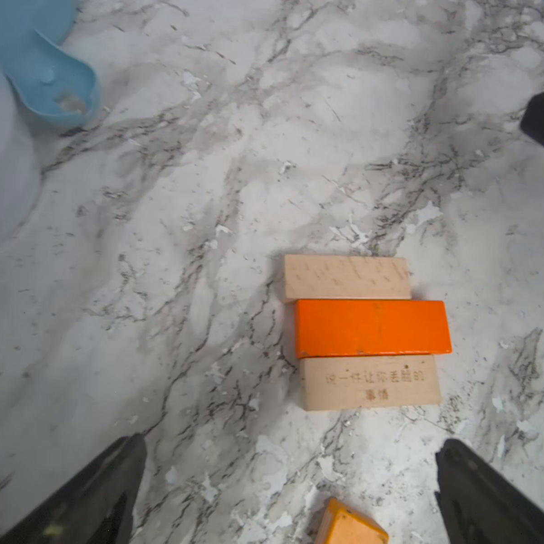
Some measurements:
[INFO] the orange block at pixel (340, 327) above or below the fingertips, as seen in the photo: above
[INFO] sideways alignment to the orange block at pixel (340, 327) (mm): right 30
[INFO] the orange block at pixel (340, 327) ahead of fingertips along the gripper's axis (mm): 77
